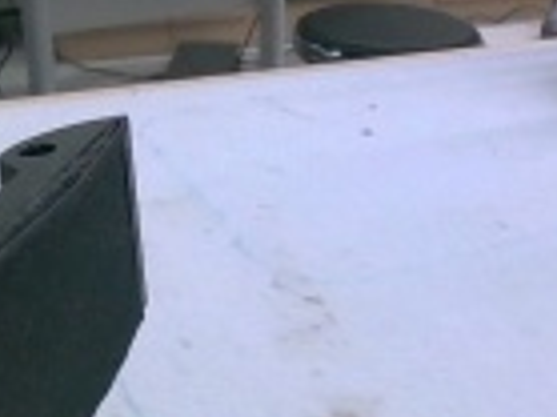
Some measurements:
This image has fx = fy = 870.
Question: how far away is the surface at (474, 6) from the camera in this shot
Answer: 3152 mm.

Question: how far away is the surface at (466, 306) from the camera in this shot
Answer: 264 mm.

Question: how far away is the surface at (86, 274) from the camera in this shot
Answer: 86 mm.

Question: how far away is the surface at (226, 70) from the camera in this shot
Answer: 2430 mm.

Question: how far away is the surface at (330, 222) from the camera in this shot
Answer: 315 mm.

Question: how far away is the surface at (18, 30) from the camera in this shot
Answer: 2735 mm.

